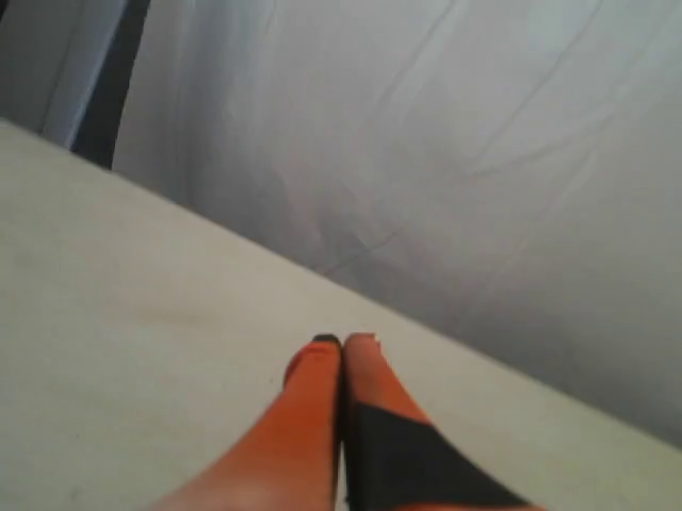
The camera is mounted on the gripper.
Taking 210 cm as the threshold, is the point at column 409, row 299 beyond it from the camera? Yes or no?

no

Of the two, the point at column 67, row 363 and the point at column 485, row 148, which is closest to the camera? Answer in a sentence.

Between the point at column 67, row 363 and the point at column 485, row 148, the one closer to the camera is the point at column 67, row 363.

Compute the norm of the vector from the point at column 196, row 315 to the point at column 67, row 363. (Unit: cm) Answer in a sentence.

A string stretched from the point at column 196, row 315 to the point at column 67, row 363 would measure 13.7 cm.

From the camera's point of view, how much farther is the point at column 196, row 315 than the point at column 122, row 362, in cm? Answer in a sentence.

Taking the point at column 122, row 362 as the reference, the point at column 196, row 315 is farther away by 9.3 cm.

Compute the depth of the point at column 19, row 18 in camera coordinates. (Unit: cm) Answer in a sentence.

The point at column 19, row 18 lies at roughly 78.7 cm from the camera.

